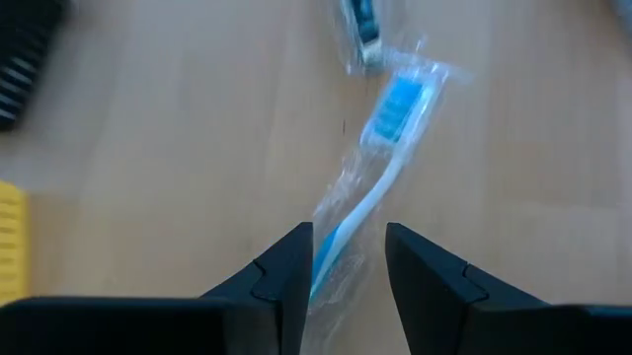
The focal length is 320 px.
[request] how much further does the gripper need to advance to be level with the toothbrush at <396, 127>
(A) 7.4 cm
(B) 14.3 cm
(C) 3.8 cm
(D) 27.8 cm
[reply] C
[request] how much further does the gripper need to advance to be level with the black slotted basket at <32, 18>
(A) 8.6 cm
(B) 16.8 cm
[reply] A
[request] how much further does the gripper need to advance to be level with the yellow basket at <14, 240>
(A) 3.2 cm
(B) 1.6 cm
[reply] A
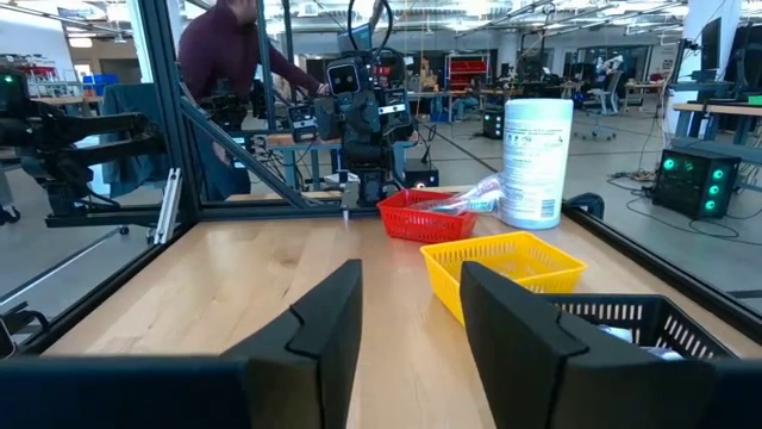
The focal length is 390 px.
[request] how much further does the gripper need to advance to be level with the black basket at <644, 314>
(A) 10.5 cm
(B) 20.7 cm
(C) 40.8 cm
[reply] B
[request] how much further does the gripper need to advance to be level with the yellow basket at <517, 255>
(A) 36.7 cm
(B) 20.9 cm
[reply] A
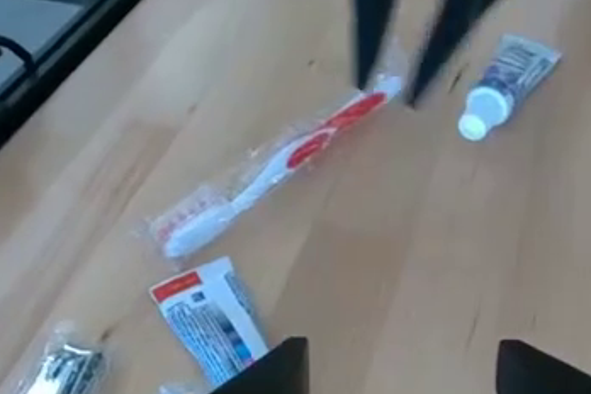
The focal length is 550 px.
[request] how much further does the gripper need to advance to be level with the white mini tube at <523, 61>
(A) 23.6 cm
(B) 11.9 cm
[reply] A
